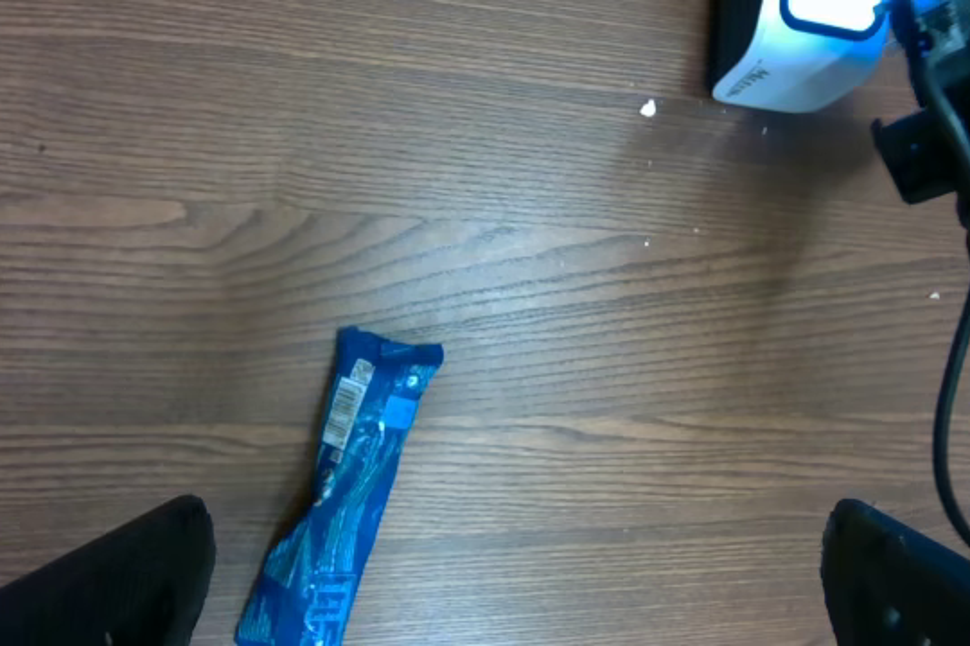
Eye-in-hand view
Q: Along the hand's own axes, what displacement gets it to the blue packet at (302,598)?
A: 11.1 cm to the left; 19.5 cm down; 14.3 cm forward
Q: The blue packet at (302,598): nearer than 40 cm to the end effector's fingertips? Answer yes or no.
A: yes
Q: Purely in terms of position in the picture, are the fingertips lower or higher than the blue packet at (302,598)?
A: higher
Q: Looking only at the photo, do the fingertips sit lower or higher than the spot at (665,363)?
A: lower
